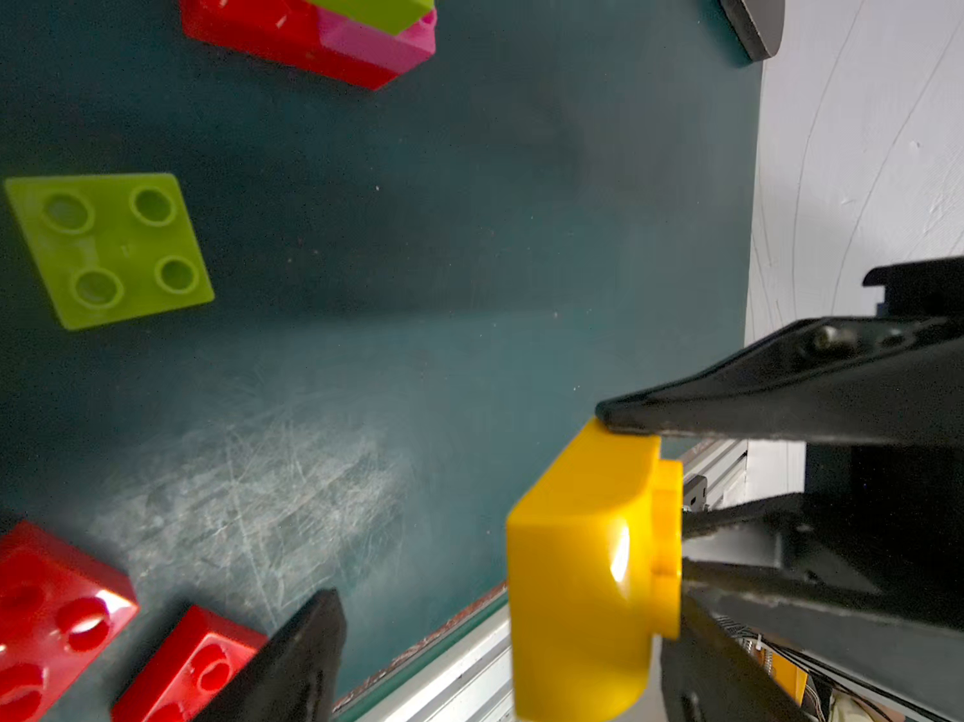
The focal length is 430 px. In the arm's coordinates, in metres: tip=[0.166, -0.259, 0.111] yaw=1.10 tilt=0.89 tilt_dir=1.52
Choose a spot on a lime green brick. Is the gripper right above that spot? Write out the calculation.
Lime green brick: pixel (106, 226)
Where the gripper would land: (307, 494)
Offset right in the image ~ -0.048 m
Offset up in the image ~ 0.082 m
Image right, in the arm's axes = (cos(yaw), sin(yaw)) = (cos(1.10), sin(1.10)) = (0.454, 0.891)
Image up, in the arm's axes = (-sin(yaw), cos(yaw)) = (-0.891, 0.454)
Move = offset right * image right + offset up * image up = -0.048 * (0.454, 0.891) + 0.082 * (-0.891, 0.454) = (-0.095, -0.006) m
Target = tip + move = (0.166, -0.259) + (-0.095, -0.006) = (0.071, -0.265) m
Distance to move = sqrt((-0.095)**2 + (-0.006)**2) = 0.095 m
Lined up (within 0.02 m)? 0.095 >= 0.02, so no
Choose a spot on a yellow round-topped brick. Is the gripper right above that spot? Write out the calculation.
Yellow round-topped brick: pixel (595, 558)
Where the gripper would land: (307, 494)
Offset right in the image ~ -0.003 m
Offset up in the image ~ 0.024 m (measured parallel to the ground, though from here the point appears below the landing spot)
Image right, in the arm's axes = (cos(yaw), sin(yaw)) = (cos(1.10), sin(1.10)) = (0.454, 0.891)
Image up, in the arm's axes = (-sin(yaw), cos(yaw)) = (-0.891, 0.454)
Move = offset right * image right + offset up * image up = -0.003 * (0.454, 0.891) + 0.024 * (-0.891, 0.454) = (-0.023, 0.008) m
Target = tip + move = (0.166, -0.259) + (-0.023, 0.008) = (0.143, -0.251) m
Distance to move = sqrt((-0.023)**2 + 0.008**2) = 0.024 m
Lined up (within 0.02 m)? 0.024 >= 0.02, so no
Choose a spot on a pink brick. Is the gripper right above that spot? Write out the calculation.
Pink brick: pixel (398, 52)
Where the gripper would land: (307, 494)
Offset right in the image ~ 0.028 m
Offset up in the image ~ 0.142 m
Image right, in the arm's axes = (cos(yaw), sin(yaw)) = (cos(1.10), sin(1.10)) = (0.454, 0.891)
Image up, in the arm's axes = (-sin(yaw), cos(yaw)) = (-0.891, 0.454)
Move = offset right * image right + offset up * image up = 0.028 * (0.454, 0.891) + 0.142 * (-0.891, 0.454) = (-0.114, 0.089) m
Target = tip + move = (0.166, -0.259) + (-0.114, 0.089) = (0.052, -0.170) m
Distance to move = sqrt((-0.114)**2 + 0.089**2) = 0.145 m
Lined up (within 0.02 m)? 0.145 >= 0.02, so no
